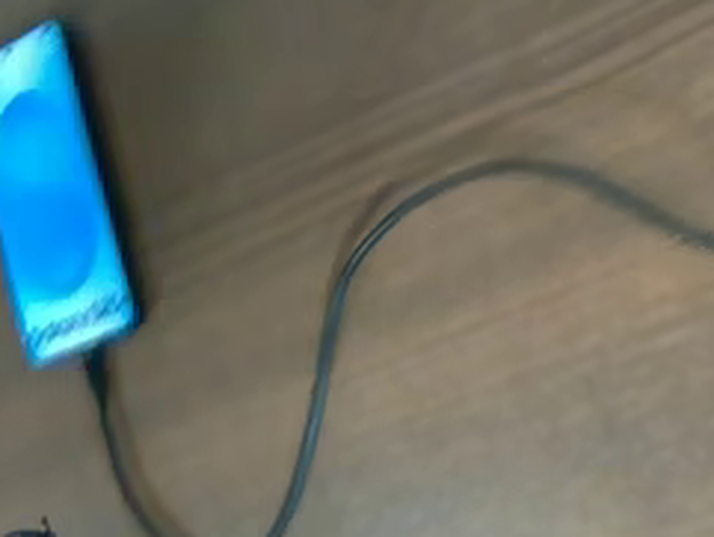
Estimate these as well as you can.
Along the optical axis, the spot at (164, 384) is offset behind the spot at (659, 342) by 12.5 cm.
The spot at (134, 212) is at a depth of 48.9 cm.
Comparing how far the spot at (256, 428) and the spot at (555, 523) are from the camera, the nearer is the spot at (555, 523).
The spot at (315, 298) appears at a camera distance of 43.6 cm.
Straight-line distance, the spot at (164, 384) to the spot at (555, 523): 20.1 cm.
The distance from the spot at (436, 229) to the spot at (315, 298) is 6.7 cm.
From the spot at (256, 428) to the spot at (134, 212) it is 12.2 cm.
